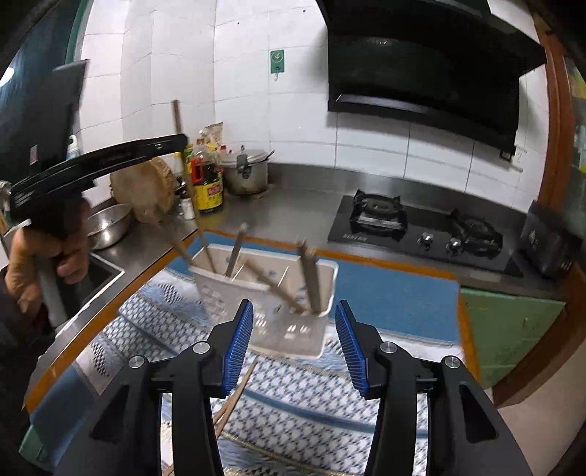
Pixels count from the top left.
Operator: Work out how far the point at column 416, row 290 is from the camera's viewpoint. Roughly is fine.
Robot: about 0.41 m
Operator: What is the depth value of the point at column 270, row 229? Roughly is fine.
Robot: about 0.72 m
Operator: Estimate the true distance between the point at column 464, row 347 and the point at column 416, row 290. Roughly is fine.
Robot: about 0.16 m
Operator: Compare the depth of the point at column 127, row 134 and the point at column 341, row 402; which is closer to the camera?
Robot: the point at column 341, row 402
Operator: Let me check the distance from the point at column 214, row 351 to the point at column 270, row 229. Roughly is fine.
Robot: about 0.65 m
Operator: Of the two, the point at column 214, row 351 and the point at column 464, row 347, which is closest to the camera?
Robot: the point at column 214, row 351
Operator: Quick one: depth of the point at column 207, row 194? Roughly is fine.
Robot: about 0.80 m
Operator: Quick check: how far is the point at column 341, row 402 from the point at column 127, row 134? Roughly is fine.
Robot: about 1.22 m
